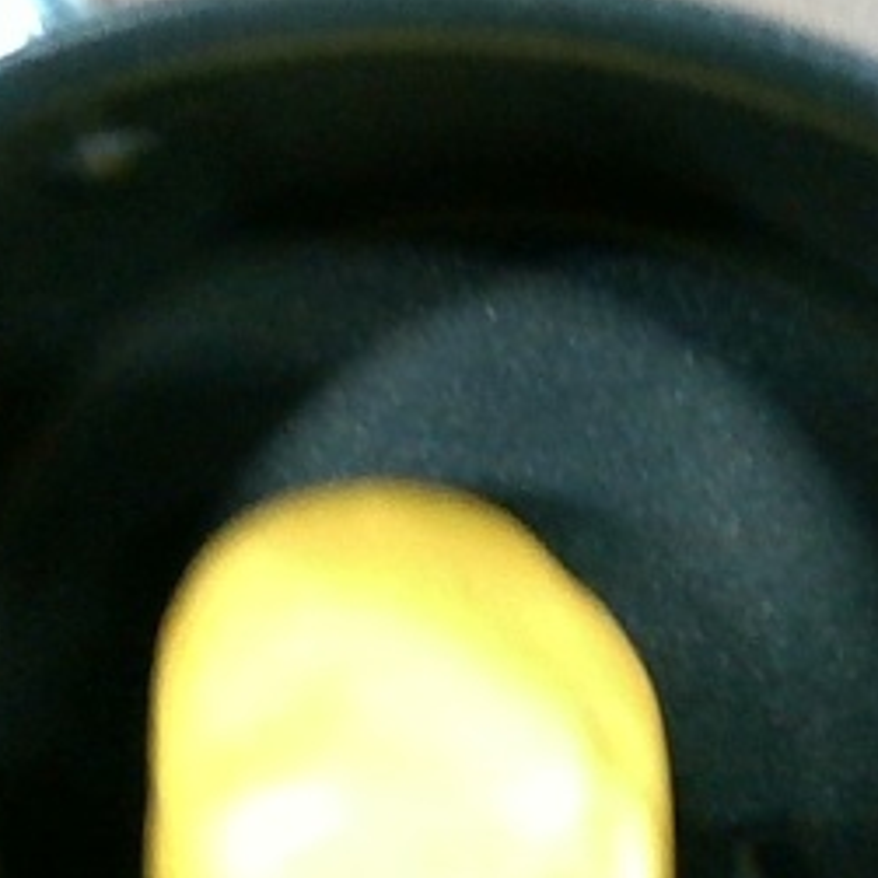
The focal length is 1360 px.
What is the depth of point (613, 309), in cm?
16.6
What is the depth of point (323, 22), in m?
0.096
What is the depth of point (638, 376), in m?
0.168
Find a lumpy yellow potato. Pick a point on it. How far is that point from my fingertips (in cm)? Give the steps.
Where the fingertips would meet: at (370, 876), depth ≈ 16.4 cm
Lumpy yellow potato: at (404, 830), depth ≈ 13.3 cm
Ahead = object depth - fingertip depth = 13.3 - 16.4 = -3.1 cm
Right of the fingertips ≈ 0.5 cm
Down from the fingertips ≈ -1.6 cm
Distance = √(ahead² + right² + down²) = √((-3.1)² + 0.5² + (-1.6)²) = 3.5 cm
